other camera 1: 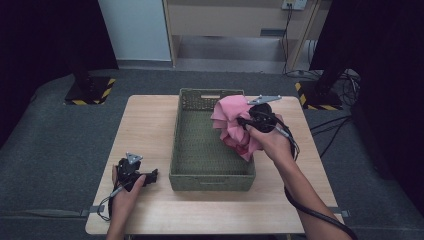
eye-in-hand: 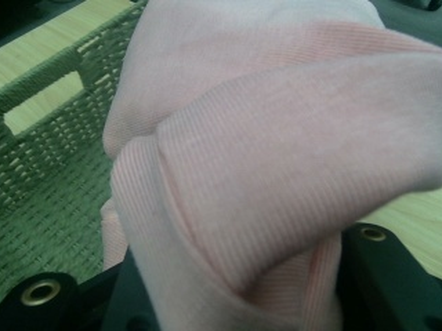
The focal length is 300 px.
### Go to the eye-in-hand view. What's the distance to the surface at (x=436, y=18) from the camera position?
1.564 meters.

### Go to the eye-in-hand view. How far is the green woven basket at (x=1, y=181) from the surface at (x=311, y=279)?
0.301 meters.

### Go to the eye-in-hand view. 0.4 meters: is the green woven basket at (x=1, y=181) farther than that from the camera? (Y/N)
N.

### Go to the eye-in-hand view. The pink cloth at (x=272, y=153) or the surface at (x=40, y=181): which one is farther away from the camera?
The surface at (x=40, y=181).

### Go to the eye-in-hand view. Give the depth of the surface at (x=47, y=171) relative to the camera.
0.315 meters.

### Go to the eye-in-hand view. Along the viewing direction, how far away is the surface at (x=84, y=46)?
0.274 meters.

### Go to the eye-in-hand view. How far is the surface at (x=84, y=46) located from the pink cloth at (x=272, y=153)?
0.278 meters.

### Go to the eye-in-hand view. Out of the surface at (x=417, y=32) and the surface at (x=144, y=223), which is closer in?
The surface at (x=144, y=223).

